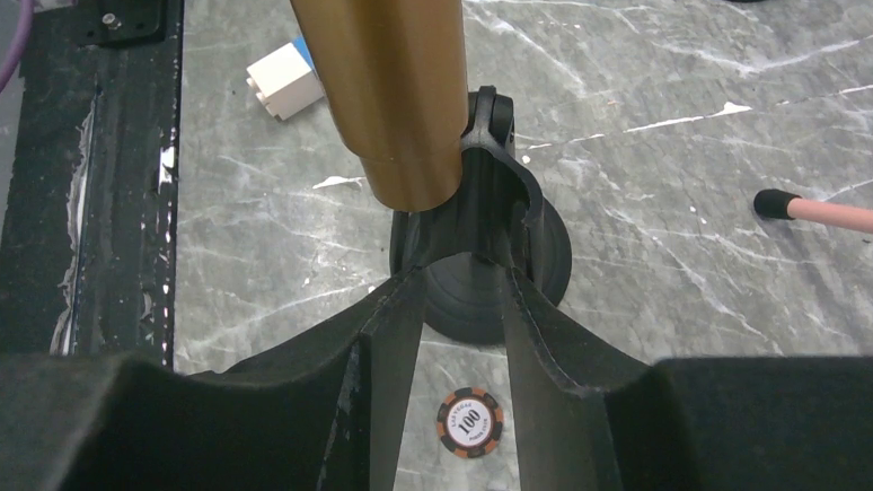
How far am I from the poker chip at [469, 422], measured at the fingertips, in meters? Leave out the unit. 0.180
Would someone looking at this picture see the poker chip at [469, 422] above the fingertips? no
